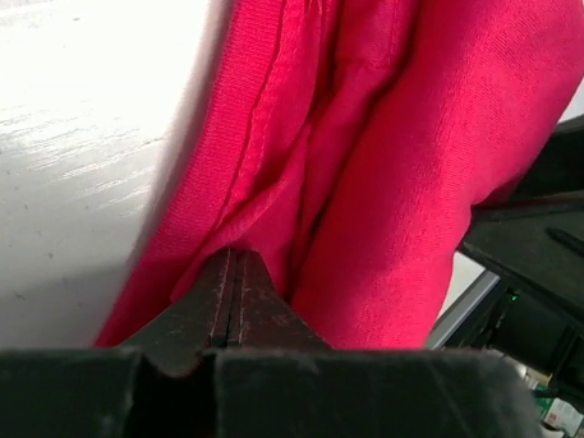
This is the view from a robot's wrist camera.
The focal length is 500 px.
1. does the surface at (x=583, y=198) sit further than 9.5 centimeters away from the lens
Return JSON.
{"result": true}
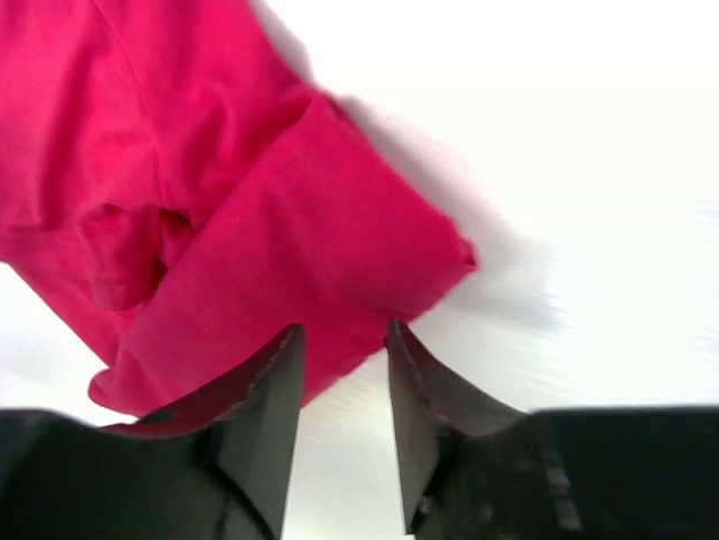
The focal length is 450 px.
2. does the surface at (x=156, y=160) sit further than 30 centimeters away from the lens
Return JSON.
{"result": false}
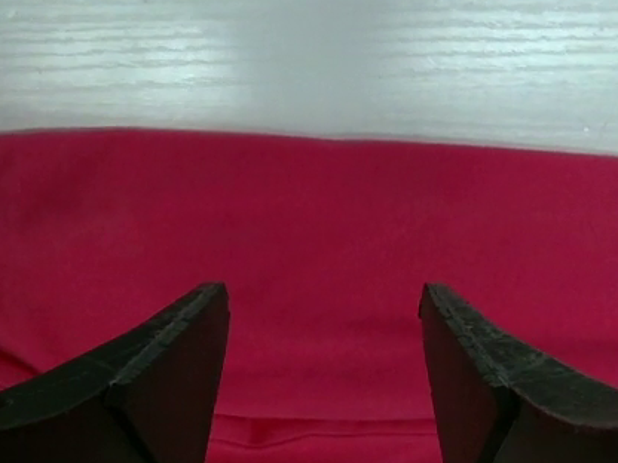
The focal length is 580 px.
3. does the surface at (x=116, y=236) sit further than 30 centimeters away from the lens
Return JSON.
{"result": false}
